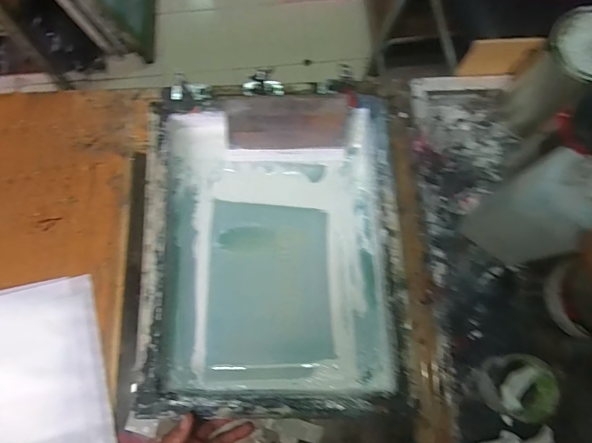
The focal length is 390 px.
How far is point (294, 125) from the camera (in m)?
0.587
